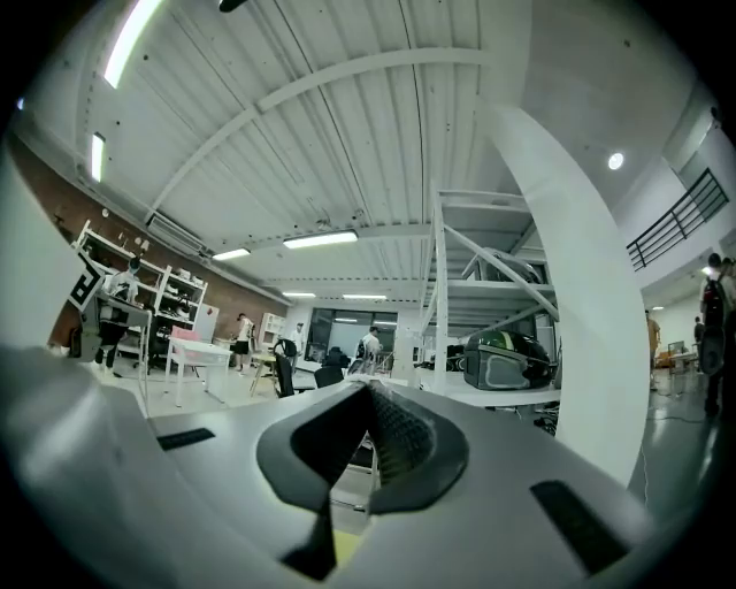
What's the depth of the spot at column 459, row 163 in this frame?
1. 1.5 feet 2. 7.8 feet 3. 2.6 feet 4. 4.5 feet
4
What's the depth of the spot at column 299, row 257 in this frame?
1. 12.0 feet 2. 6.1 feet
1
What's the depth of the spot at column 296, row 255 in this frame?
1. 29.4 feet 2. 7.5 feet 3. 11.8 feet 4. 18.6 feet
3
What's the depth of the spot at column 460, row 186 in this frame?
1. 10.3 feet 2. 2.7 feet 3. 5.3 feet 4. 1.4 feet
3
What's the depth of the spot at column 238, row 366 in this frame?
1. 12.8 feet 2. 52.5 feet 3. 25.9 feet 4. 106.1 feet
1
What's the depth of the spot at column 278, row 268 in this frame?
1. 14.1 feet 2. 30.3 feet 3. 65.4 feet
1
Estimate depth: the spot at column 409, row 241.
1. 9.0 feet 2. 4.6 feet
1
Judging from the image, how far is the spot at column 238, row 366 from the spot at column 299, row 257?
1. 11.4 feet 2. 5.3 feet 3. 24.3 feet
1
